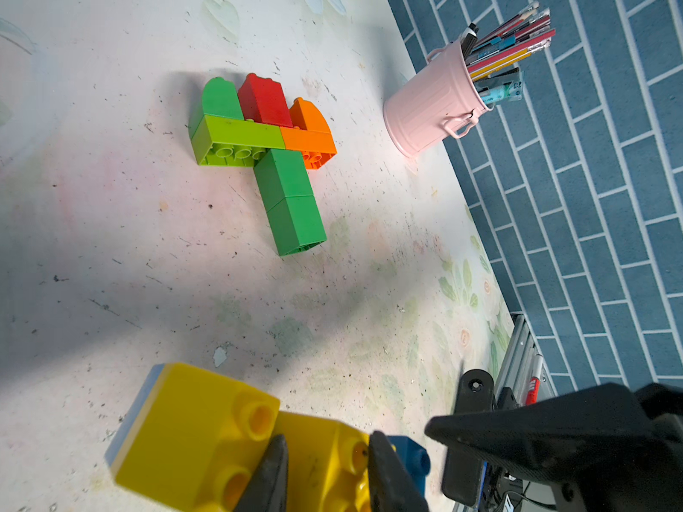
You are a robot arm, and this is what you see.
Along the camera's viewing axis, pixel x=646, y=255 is five hundred eighteen millimetres out.
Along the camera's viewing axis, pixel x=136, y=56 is two hundred eleven millimetres out.
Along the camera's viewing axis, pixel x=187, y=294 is one hundred ninety-two millimetres out.
